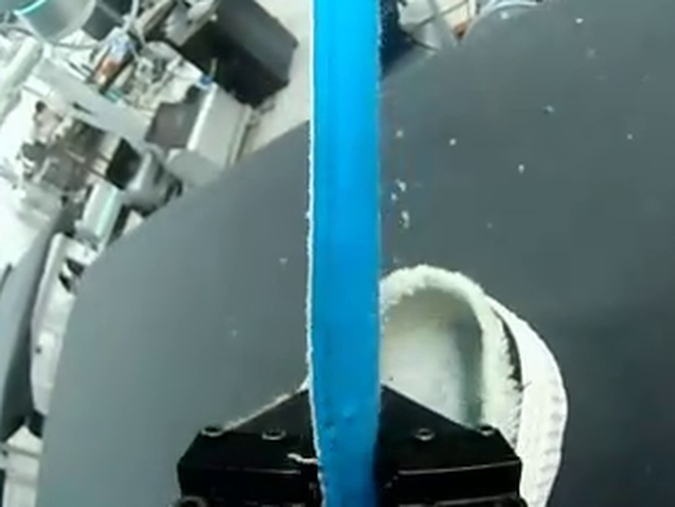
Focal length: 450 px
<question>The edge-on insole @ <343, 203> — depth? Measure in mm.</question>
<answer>72</answer>
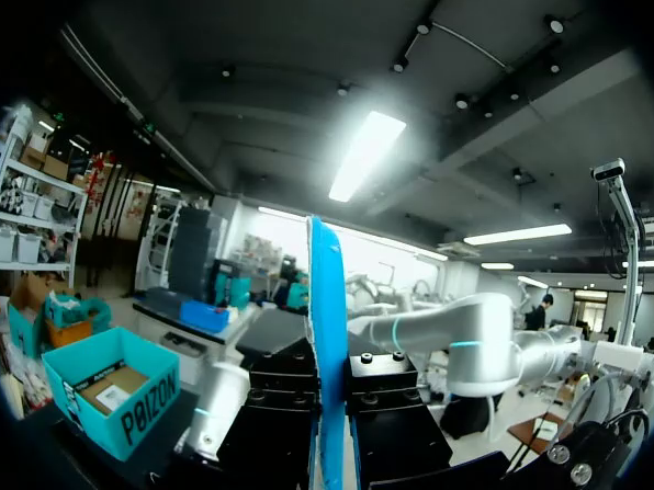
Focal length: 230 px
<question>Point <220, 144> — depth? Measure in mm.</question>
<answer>3708</answer>
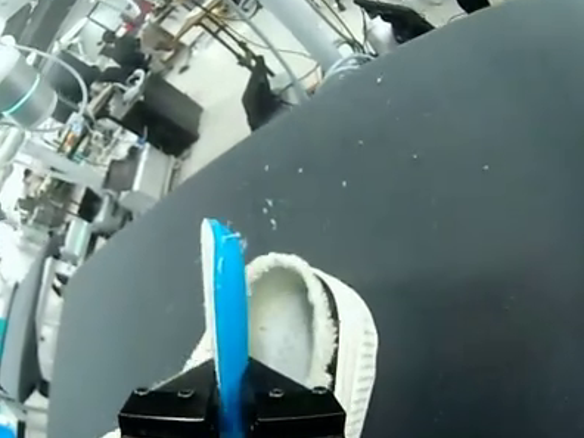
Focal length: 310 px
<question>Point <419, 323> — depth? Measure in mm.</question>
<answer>144</answer>
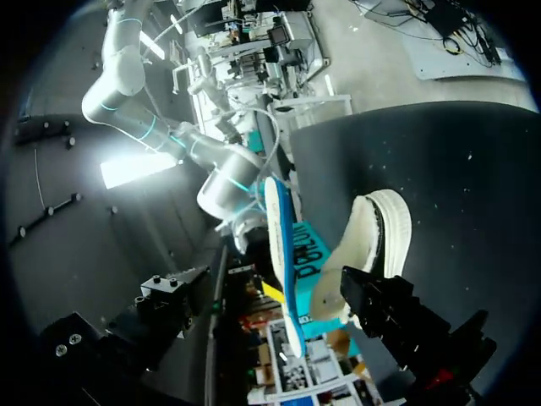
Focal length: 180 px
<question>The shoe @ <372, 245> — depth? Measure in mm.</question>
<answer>180</answer>
